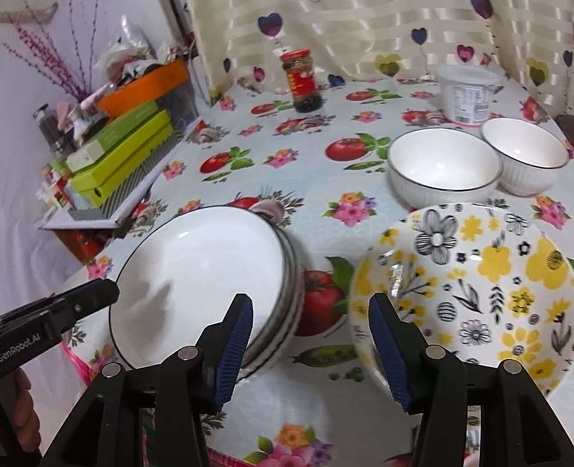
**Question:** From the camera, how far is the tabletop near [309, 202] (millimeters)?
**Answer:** 329 mm.

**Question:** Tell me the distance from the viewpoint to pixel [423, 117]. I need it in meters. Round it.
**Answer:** Pixel [423, 117] sits about 0.41 m away.

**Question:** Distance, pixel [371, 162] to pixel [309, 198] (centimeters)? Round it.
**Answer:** Just about 11 cm.

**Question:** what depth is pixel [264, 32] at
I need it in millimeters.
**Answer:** About 542 mm from the camera.

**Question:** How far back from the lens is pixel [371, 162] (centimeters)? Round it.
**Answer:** 35 cm from the camera.

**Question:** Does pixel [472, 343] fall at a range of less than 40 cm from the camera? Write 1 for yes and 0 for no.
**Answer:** 1

